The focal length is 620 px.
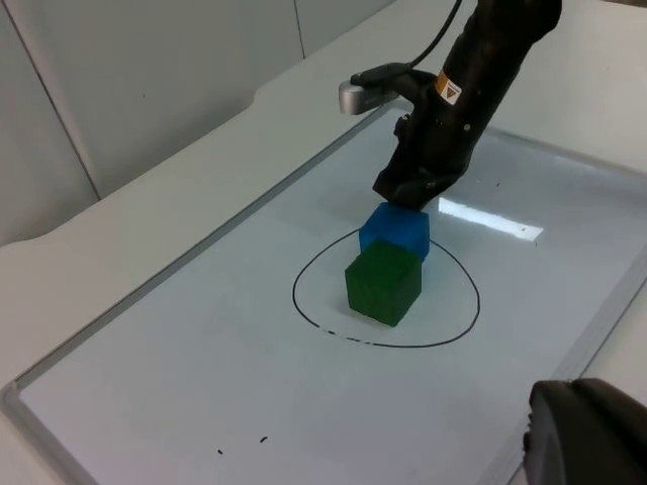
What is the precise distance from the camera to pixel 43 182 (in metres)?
0.738

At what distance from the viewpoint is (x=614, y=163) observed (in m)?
0.675

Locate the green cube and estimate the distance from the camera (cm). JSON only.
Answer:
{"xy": [383, 282], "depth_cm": 51.5}

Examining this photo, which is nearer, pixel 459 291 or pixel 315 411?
pixel 315 411

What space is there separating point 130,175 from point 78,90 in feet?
0.447

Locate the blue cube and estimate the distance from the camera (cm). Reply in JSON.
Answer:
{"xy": [396, 228], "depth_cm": 55.9}

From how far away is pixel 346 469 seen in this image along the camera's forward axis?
453 millimetres

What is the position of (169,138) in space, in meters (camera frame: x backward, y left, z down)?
(-0.851, 0.217, -0.157)

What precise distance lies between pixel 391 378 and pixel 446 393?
45 mm

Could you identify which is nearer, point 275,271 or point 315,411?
point 315,411

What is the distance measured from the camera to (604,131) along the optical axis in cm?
72.3

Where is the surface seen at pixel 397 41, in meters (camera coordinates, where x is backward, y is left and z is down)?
(-0.983, -0.110, -0.335)

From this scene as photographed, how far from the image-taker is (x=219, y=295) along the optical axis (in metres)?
0.606

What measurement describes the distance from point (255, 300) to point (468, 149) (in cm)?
24.1

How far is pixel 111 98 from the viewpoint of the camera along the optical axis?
2.493ft

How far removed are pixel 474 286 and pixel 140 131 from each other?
488 mm

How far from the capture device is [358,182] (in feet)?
2.340

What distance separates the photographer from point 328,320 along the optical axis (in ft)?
1.840

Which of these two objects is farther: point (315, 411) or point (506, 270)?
point (506, 270)
